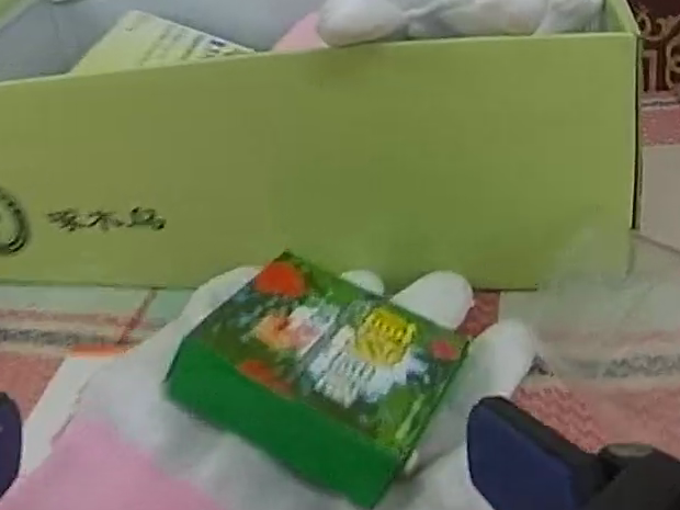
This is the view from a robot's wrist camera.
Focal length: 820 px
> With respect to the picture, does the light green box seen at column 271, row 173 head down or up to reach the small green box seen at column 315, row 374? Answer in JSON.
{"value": "down"}
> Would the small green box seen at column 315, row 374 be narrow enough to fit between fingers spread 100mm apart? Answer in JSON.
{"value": true}
